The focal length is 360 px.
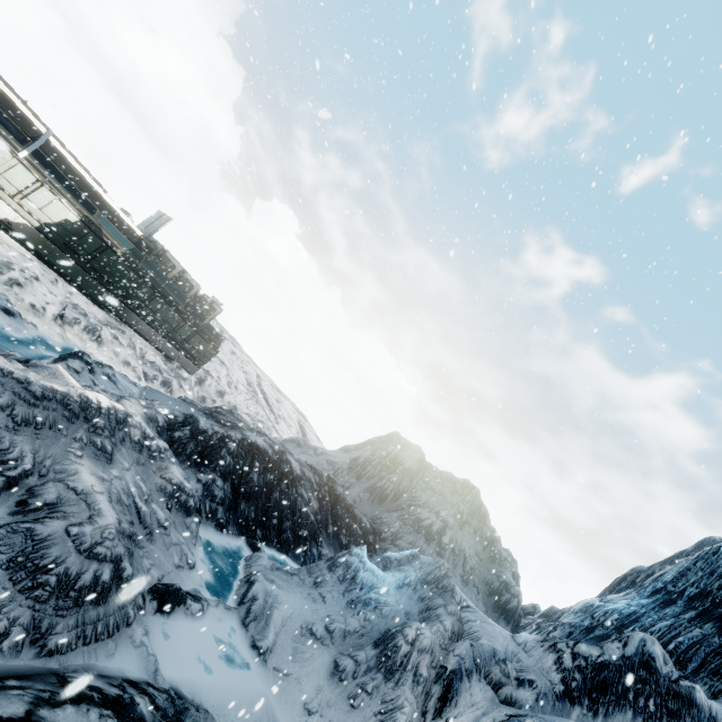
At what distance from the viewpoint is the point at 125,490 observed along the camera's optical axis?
8.54 m

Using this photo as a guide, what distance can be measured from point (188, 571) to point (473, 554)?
30.1 meters

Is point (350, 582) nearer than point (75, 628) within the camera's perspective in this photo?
No

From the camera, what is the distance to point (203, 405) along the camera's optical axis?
24812 mm

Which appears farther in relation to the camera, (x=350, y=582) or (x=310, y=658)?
(x=350, y=582)

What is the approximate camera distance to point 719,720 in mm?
10938

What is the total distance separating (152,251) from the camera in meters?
23.5

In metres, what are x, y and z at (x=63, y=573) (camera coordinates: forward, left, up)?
(5.57, 4.58, -3.28)

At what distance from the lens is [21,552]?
5.41 m

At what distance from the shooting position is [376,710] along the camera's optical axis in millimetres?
8805

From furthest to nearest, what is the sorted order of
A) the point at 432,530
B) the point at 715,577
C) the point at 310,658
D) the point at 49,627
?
the point at 432,530
the point at 715,577
the point at 310,658
the point at 49,627

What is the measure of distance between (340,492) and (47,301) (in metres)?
19.6

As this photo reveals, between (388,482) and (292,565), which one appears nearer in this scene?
(292,565)

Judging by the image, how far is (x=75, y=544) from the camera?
5.93 m

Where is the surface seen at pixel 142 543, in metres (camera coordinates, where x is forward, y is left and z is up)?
(8.09, 4.89, -4.08)

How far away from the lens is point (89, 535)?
6215 mm

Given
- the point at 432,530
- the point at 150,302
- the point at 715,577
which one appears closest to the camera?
the point at 715,577

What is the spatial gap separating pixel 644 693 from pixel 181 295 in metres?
27.5

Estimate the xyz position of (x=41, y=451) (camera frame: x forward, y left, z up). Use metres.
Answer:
(6.91, 6.13, -1.74)

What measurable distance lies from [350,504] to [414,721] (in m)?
16.3

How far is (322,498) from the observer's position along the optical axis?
911 inches

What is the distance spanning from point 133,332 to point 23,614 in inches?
825

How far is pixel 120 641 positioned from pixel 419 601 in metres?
9.00
